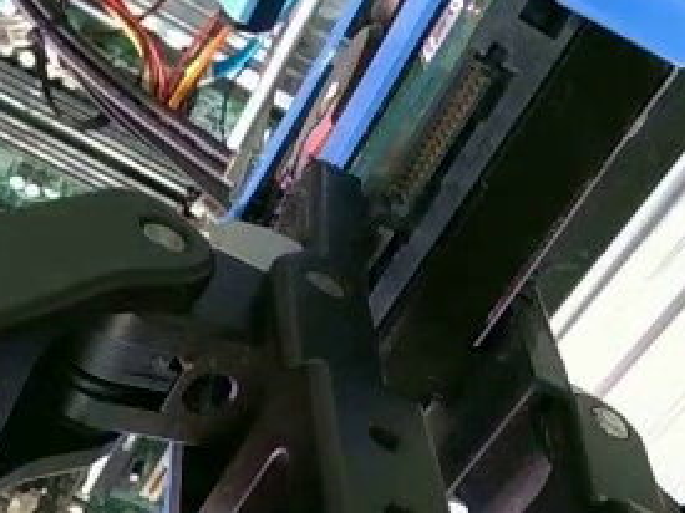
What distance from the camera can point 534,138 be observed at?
5.15 inches

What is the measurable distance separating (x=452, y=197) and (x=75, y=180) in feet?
1.086

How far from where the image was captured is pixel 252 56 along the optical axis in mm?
357

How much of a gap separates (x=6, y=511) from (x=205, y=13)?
270 mm

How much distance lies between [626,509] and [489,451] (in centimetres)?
3.4

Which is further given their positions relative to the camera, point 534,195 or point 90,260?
point 534,195

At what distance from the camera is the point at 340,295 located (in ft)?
0.381

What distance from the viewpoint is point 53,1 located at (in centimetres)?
34.5

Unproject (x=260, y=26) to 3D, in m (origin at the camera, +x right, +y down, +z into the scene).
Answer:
(-0.019, -0.052, 0.228)

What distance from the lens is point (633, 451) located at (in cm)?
12.0

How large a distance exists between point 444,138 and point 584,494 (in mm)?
54

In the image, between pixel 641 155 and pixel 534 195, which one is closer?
pixel 534 195

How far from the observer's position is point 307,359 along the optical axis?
0.321ft

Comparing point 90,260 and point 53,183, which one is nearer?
point 90,260

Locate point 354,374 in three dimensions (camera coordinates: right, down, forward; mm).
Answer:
(1, 12, 99)

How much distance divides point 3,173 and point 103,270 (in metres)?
0.363

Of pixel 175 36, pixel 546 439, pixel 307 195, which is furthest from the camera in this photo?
pixel 175 36

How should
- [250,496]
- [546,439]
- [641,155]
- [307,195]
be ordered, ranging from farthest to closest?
[641,155]
[307,195]
[546,439]
[250,496]

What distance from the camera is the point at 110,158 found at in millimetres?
430

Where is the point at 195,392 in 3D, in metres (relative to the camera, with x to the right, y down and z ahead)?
(-0.017, 0.016, 0.112)

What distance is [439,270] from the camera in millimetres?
139

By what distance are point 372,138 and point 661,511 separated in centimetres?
7.2

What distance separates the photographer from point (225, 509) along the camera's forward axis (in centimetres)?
10.3
